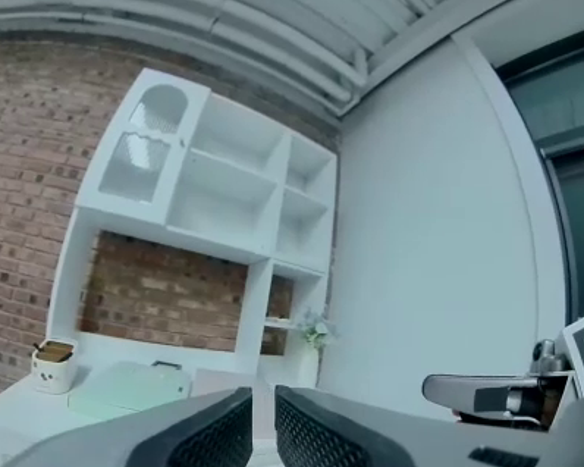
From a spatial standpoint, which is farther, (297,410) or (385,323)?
(385,323)

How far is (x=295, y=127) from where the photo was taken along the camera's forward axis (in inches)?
61.43

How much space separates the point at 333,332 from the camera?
2.407 ft

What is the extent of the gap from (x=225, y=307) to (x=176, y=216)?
48.3 centimetres

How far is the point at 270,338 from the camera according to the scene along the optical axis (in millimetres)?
1071

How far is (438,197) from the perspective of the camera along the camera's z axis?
3.324ft

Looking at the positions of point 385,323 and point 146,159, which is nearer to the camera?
point 146,159

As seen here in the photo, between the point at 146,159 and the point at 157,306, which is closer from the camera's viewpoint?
the point at 146,159

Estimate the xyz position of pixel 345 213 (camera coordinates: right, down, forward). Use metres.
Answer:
(0.357, -0.136, 1.507)

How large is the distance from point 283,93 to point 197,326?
66.05 inches

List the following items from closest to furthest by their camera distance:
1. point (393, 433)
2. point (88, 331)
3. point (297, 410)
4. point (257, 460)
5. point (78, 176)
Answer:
point (393, 433) < point (297, 410) < point (257, 460) < point (88, 331) < point (78, 176)

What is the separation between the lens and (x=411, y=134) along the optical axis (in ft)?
4.077

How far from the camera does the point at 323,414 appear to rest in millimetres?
70

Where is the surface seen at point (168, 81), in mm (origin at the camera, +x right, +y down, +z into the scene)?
(-476, -649, 771)

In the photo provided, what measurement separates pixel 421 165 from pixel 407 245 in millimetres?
447

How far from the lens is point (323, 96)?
1.562 meters

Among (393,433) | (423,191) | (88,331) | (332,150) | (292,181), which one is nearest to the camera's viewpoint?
(393,433)

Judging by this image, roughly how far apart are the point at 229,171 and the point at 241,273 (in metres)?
0.495

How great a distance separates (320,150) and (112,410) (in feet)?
4.248

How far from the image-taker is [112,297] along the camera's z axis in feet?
2.374

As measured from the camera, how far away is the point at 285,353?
39.36 inches

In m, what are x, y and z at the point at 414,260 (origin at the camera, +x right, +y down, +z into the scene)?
(0.586, 0.112, 1.011)

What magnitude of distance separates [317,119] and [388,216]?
99.3 centimetres
